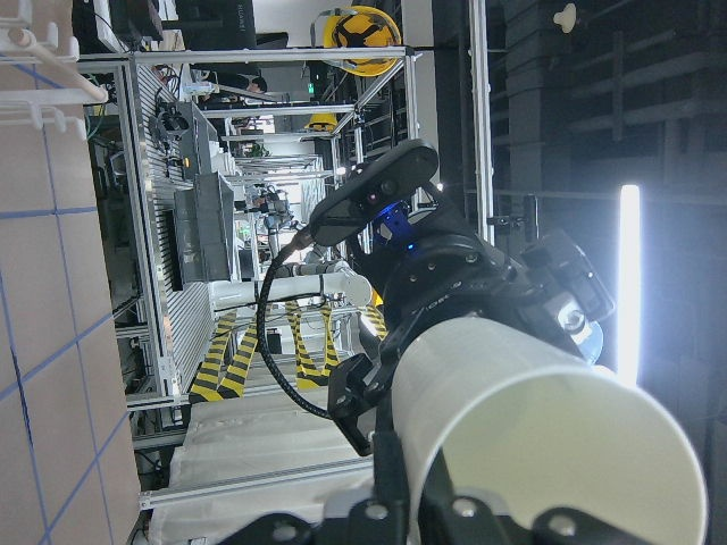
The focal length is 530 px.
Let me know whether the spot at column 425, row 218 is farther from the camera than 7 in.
yes

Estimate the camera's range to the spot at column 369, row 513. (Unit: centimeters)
11.1 cm

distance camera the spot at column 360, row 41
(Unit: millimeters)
1832 mm

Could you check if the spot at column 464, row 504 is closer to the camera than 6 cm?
no

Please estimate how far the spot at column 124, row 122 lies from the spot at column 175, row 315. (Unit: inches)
27.3 in

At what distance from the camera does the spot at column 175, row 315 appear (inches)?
76.6 in

